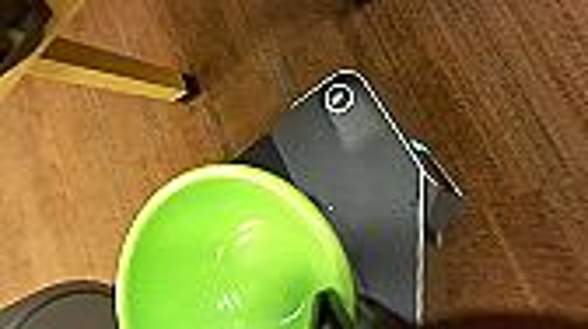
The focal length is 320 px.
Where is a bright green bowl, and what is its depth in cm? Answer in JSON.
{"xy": [232, 257], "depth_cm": 16.6}
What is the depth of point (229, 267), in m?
0.164
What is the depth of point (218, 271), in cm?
16.3
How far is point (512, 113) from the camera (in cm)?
70.8
